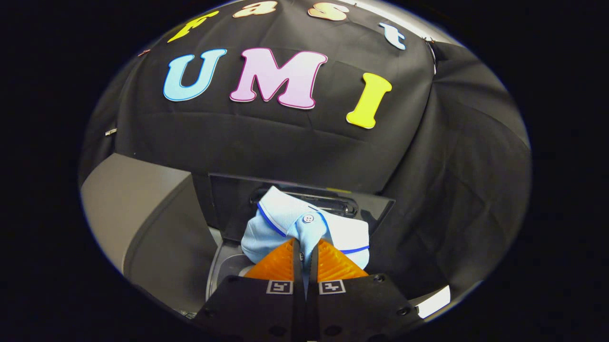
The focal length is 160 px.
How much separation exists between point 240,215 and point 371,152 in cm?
68.2

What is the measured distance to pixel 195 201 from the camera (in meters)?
0.236

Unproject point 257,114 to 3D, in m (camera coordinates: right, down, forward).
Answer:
(-0.205, -0.294, 0.567)

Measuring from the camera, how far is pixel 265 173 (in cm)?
73.3

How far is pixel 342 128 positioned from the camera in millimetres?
643

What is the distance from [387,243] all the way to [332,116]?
2.797ft

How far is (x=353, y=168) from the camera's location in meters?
0.775

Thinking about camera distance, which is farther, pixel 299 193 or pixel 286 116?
pixel 286 116

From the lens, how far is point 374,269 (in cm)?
78.8

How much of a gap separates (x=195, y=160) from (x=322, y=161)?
2.090 ft

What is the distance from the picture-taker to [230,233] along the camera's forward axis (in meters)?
0.288

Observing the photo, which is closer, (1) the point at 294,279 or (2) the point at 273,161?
(1) the point at 294,279

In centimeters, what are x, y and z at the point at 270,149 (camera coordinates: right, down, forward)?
(-16.3, -14.0, 66.7)

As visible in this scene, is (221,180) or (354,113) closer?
(221,180)

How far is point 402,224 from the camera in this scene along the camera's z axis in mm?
710

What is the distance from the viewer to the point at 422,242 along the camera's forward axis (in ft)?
1.835

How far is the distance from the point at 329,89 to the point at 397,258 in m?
1.040

